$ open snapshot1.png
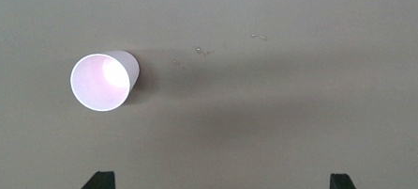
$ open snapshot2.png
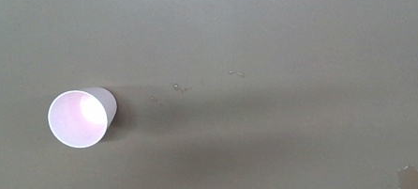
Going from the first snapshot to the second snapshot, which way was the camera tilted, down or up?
up

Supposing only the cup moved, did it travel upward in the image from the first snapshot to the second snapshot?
no

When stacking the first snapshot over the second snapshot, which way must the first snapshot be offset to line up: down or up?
down

